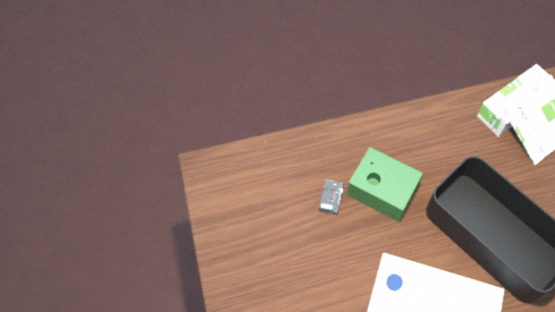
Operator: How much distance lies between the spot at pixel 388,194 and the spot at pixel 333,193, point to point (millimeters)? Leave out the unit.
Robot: 98
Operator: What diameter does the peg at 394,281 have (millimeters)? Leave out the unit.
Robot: 27
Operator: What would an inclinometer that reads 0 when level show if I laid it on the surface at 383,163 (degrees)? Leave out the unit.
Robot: 0
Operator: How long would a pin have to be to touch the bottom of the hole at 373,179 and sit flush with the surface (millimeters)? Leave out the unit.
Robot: 23
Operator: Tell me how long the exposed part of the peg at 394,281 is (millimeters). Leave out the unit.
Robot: 7
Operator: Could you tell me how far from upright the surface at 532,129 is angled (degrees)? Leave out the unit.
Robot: 58
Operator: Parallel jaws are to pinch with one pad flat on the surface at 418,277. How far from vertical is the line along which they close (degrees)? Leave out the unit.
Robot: 0
